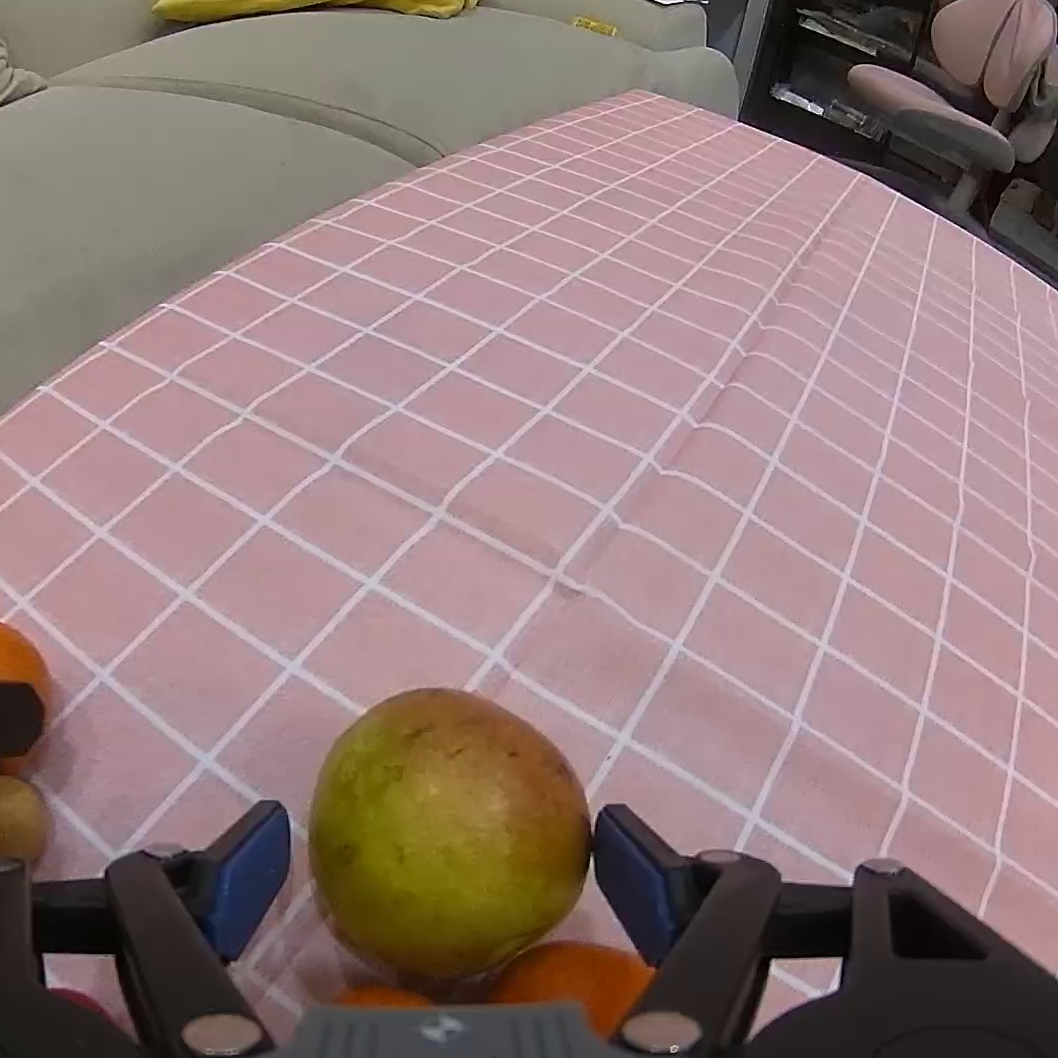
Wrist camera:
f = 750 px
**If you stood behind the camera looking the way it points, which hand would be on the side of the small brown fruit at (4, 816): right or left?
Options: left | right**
left

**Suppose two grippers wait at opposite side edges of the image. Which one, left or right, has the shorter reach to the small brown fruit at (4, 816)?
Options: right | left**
left

